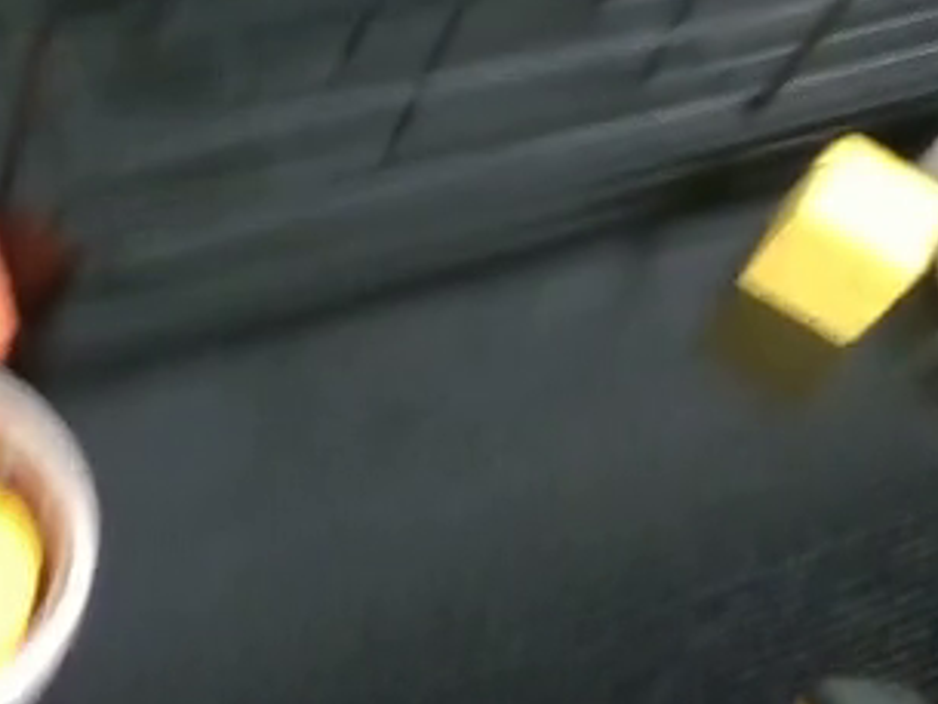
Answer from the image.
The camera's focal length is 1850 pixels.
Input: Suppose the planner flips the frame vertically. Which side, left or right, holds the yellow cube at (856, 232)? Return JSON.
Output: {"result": "right"}
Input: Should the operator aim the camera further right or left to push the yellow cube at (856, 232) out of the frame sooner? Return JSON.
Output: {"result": "left"}
